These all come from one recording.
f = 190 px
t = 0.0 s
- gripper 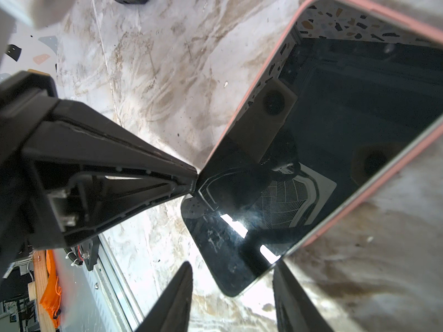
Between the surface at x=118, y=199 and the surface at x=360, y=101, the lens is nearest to the surface at x=360, y=101.
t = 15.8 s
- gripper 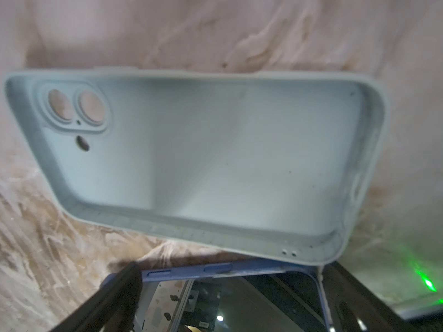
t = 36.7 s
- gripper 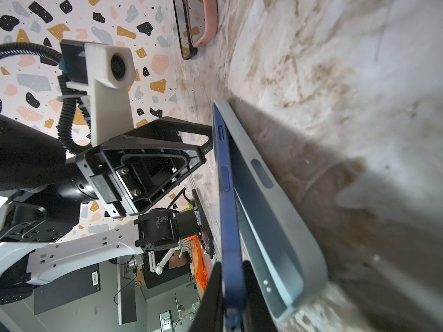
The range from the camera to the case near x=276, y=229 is 8.4 cm.
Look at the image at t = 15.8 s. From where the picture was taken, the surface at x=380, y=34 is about 5.2 cm away.
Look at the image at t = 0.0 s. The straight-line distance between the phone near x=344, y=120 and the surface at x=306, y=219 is 4.7 cm.
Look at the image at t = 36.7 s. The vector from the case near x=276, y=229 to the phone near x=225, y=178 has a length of 3.4 cm.
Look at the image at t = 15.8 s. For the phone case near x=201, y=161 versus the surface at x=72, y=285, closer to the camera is the phone case near x=201, y=161.
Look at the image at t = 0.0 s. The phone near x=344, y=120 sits 8.0 cm from the camera.
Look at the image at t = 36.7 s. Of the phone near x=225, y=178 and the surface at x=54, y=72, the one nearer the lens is the phone near x=225, y=178.
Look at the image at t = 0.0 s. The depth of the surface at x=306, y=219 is 9.0 cm.
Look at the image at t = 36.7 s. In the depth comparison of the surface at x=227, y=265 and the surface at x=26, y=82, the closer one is the surface at x=227, y=265.
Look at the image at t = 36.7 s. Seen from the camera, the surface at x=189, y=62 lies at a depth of 29.8 cm.
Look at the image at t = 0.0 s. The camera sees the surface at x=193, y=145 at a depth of 15.5 cm.
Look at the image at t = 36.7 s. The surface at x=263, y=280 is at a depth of 10.9 cm.
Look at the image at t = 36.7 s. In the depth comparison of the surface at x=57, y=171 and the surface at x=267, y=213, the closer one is the surface at x=267, y=213.
